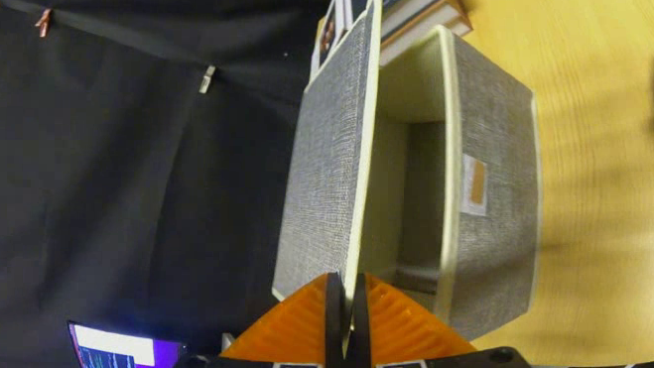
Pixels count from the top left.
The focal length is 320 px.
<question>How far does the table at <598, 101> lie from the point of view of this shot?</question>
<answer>22.8cm.</answer>
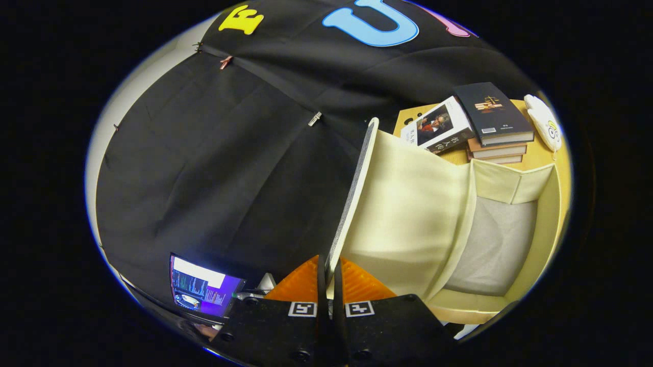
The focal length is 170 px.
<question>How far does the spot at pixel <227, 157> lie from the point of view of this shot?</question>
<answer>61.5cm.</answer>
